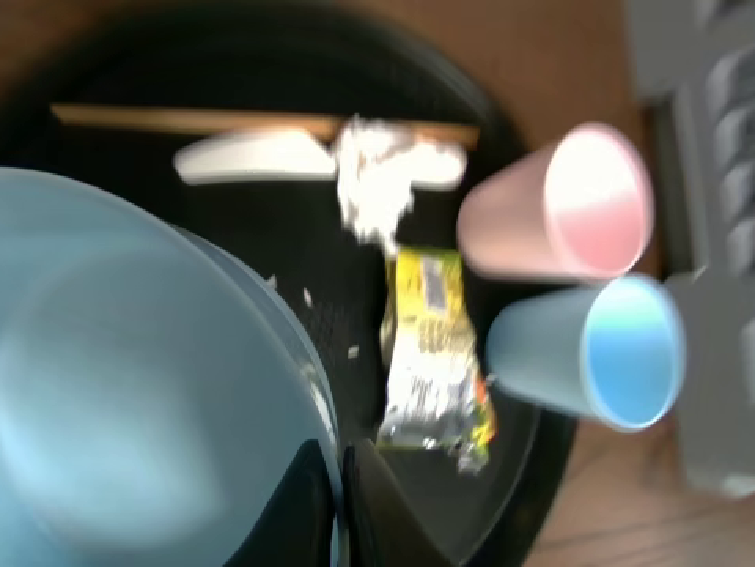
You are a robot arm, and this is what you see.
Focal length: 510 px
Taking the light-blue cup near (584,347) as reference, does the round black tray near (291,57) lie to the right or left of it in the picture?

left

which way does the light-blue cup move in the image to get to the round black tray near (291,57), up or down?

up

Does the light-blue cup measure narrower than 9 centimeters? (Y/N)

Y

